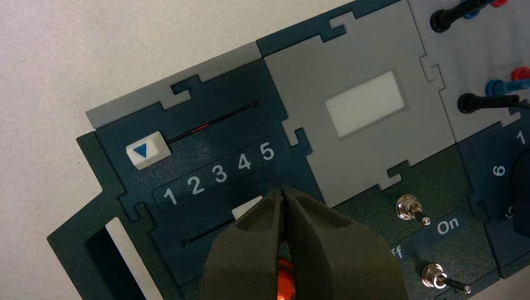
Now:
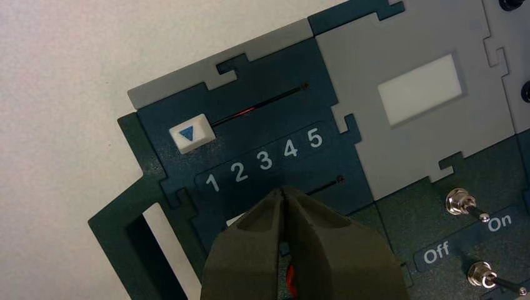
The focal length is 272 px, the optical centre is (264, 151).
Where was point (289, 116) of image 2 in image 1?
[242, 131]
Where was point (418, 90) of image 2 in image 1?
[363, 104]
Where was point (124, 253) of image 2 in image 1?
[84, 267]
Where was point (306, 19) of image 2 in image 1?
[254, 42]
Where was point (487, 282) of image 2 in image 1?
[438, 283]
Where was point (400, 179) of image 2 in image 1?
[351, 187]
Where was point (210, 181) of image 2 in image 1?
[168, 195]
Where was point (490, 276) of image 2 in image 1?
[441, 277]
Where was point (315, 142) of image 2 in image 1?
[268, 155]
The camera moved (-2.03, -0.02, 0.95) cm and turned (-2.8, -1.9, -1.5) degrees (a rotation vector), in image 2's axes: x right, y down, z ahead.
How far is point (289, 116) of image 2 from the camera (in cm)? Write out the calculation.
Same point in image 1: (242, 131)
Lens distortion: small
Without the rotation = (242, 131) rotated by (2.8, 1.9, 1.5) degrees = (252, 117)
Shift in x = 252 - 289 = -37 px
Pixels from centre = 252 - 264 = -12 px
Depth = (focal length * move right - pixels from centre * move ahead) / shift = (272 * (-2.03) - (-12) * 0.95) / (-37) = (-552.16 - (-11.4)) / (-37) = -540.76 / (-37) = 14.6 cm
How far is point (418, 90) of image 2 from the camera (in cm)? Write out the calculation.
Same point in image 1: (363, 104)
Lens distortion: small
Without the rotation = (363, 104) rotated by (2.8, 1.9, 1.5) degrees = (376, 92)
Shift in x = 376 - 418 = -42 px
Pixels from centre = 376 - 264 = 112 px
Depth = (focal length * move right - pixels from centre * move ahead) / shift = (272 * (-2.03) - 112 * 0.95) / (-42) = (-552.16 - 106.4) / (-42) = -658.56 / (-42) = 15.7 cm
